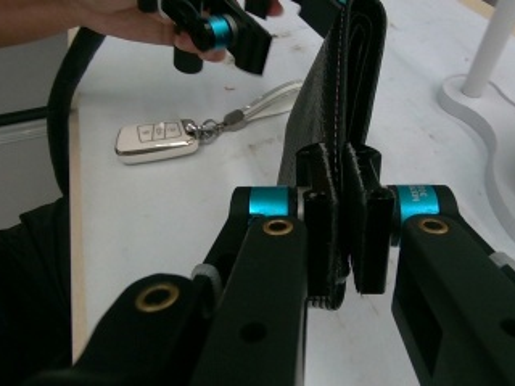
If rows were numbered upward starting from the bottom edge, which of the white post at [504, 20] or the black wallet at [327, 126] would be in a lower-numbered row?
the black wallet

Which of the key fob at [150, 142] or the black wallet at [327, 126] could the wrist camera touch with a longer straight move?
the key fob

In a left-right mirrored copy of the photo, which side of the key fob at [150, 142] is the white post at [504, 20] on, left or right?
left

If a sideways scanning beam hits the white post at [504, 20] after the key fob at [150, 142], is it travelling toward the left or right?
right

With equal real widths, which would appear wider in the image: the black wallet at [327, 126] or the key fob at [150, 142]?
the black wallet

